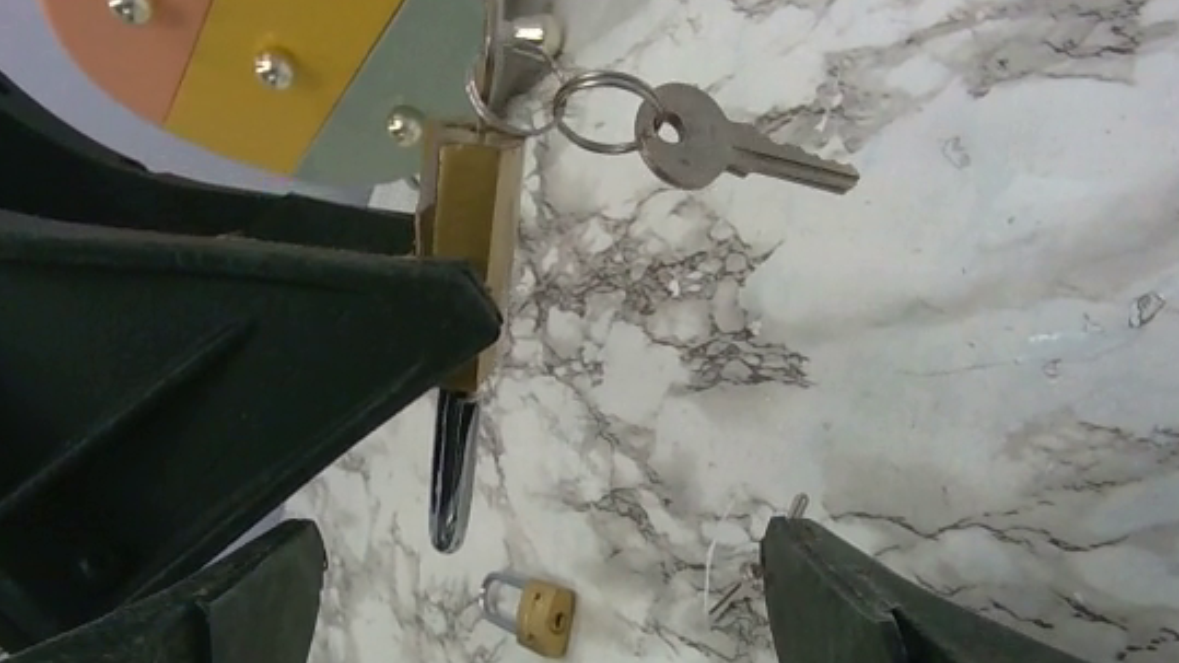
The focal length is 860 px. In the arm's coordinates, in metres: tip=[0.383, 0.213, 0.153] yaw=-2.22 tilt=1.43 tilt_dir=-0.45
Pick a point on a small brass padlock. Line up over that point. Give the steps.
Small brass padlock: at (541, 620)
Going straight down, the gripper lands at: (983, 626)
Gap right in the image ≈ -0.190 m
Gap up in the image ≈ 0.037 m
Image right, in the arm's axes = (cos(yaw), sin(yaw)) = (cos(-2.22), sin(-2.22)) = (-0.605, -0.797)
Image up, in the arm's axes = (-sin(yaw), cos(yaw)) = (0.797, -0.605)
Move = gap right × image right + gap up × image up = -0.190 × (-0.605, -0.797) + 0.037 × (0.797, -0.605) = (0.144, 0.129) m
Target = tip + move = (0.383, 0.213) + (0.144, 0.129) = (0.527, 0.342) m
Distance to move = √(0.144² + 0.129²) = 0.193 m
Lined up already (within 0.02 m)? 0.193 ≥ 0.02, so no
